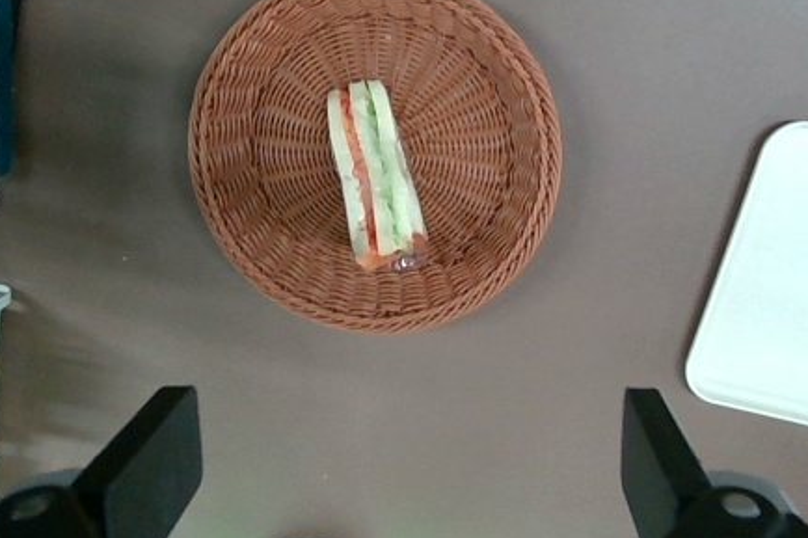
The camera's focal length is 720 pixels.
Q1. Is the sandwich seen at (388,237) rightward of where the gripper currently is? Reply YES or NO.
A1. NO.

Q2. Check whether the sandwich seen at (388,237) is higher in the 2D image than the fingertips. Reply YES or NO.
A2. YES.

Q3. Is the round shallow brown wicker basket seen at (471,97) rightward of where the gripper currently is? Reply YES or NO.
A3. YES.

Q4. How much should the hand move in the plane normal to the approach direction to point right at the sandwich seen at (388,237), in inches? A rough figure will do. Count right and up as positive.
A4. -2, -2

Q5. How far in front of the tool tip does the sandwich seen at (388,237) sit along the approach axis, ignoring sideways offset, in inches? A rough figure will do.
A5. 14

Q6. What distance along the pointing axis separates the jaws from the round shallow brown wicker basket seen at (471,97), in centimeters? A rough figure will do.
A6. 44

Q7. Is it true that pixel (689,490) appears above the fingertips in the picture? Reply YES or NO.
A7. NO.

